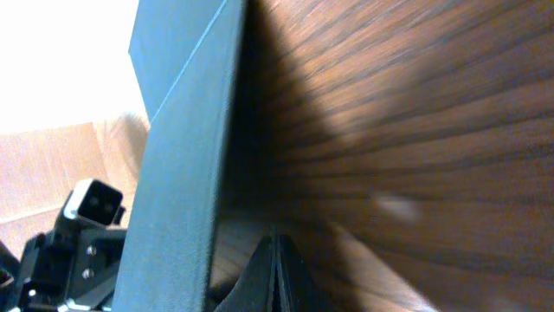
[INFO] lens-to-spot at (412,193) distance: 0.076 m.
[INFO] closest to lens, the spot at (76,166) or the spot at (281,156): The spot at (281,156).
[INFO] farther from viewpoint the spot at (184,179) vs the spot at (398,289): The spot at (184,179).
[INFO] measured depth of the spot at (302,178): 0.113 m.
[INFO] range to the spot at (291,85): 0.105 m.
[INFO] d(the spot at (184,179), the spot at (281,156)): 0.041 m.
